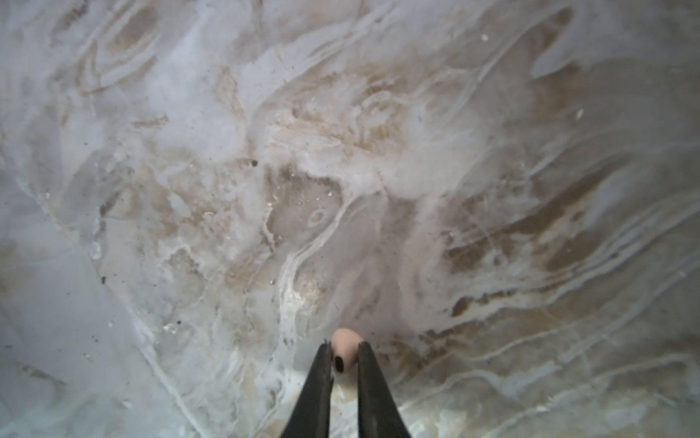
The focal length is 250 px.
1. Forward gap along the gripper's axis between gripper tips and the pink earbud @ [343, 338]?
0.009 m
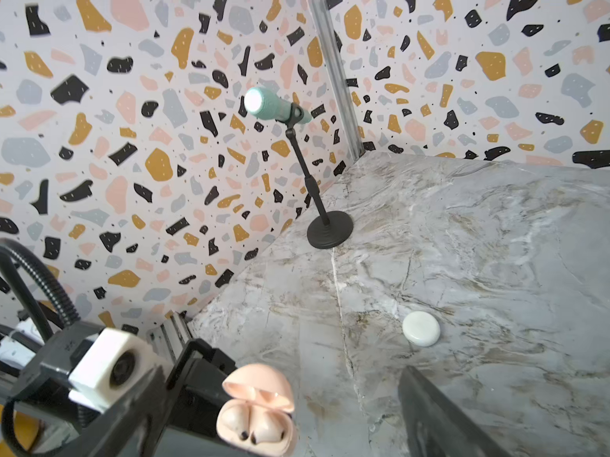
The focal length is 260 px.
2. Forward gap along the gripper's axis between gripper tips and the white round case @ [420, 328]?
0.218 m
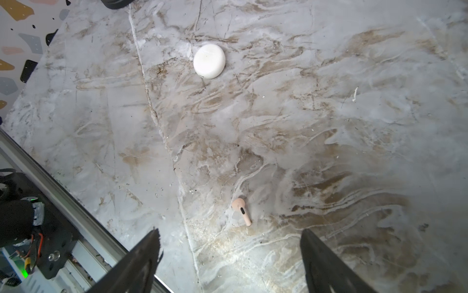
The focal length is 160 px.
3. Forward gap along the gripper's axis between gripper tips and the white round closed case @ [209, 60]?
0.205 m
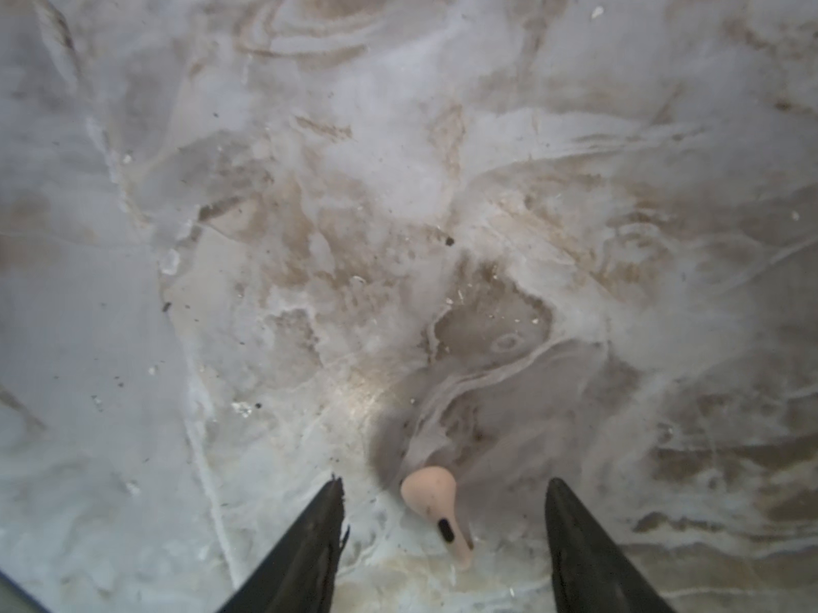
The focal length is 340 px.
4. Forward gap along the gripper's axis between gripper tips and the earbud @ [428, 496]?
0.009 m
